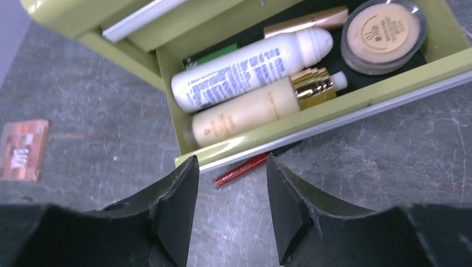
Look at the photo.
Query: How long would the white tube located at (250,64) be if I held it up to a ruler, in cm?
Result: Maybe 16 cm.
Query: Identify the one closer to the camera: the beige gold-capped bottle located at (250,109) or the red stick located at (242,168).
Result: That would be the beige gold-capped bottle.
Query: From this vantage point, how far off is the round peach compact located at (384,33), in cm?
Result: The round peach compact located at (384,33) sits about 20 cm away.
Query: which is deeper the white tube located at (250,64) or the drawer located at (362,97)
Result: The white tube is more distant.
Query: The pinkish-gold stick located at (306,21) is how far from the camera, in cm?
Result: Roughly 23 cm.
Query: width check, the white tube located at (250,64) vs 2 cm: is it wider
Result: Yes.
